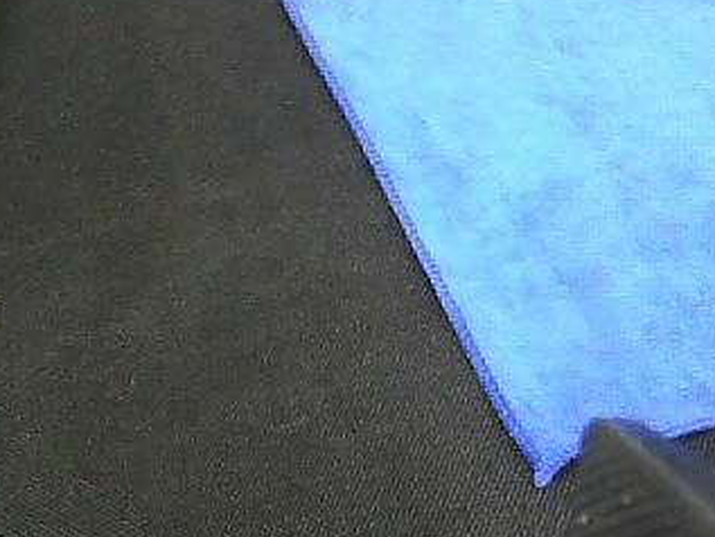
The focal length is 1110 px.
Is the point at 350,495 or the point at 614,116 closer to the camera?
the point at 350,495

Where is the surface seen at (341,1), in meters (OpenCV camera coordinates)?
(-0.008, -0.139, 0.575)

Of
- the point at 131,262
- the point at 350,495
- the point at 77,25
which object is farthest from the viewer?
the point at 77,25

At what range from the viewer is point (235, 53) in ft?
1.803

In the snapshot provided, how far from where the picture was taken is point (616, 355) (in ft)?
1.457

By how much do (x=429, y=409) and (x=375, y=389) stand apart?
2.1cm

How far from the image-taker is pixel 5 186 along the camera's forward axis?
49.1 cm

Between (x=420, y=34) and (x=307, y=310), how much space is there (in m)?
0.179

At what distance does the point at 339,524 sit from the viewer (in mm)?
396

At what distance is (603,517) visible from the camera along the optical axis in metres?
0.118

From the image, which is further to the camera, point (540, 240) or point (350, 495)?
point (540, 240)

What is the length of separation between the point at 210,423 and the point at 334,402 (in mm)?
48

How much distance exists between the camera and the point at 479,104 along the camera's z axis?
529mm

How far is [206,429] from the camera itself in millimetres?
417

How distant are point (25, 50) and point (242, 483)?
0.269 m

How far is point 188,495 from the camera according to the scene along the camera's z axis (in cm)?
40.0

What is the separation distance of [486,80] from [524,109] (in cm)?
2.5

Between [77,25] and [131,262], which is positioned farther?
[77,25]

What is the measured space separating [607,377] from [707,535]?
0.345 metres

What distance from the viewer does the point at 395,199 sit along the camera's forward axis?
19.34 inches

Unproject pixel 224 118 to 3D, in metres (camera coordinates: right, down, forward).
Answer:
(-0.063, -0.071, 0.520)

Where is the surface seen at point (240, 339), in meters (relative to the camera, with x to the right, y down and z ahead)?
(-0.047, 0.028, 0.443)

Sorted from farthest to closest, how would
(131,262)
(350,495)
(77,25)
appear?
(77,25), (131,262), (350,495)
